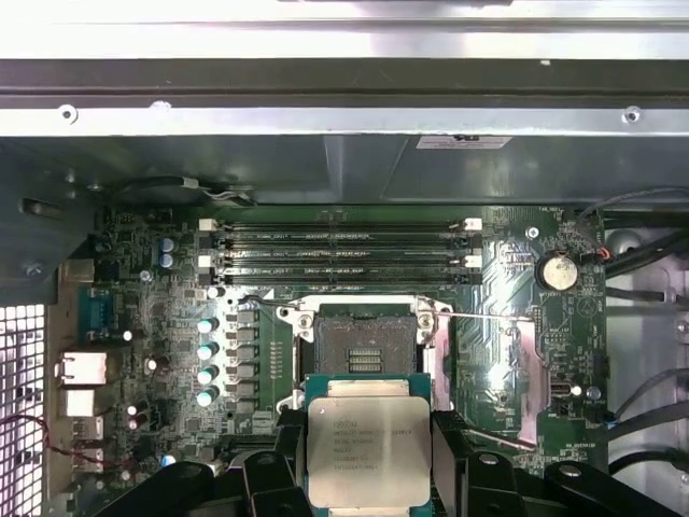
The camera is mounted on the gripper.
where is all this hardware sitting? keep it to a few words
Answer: inside an open metal computer case
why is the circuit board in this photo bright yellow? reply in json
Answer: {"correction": "the circuit board isn't yellow, it's green"}
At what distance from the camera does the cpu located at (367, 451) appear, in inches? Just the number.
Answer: 5.6
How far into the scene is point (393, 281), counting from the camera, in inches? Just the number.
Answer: 9.8
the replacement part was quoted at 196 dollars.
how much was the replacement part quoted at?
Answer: the replacement part was quoted at 196 dollars.
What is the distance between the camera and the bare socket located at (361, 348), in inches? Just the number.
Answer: 9.8
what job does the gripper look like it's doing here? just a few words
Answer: installing or removing a cpu
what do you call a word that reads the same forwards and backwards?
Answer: it's called a palindrome.
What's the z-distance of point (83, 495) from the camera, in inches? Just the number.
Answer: 9.1
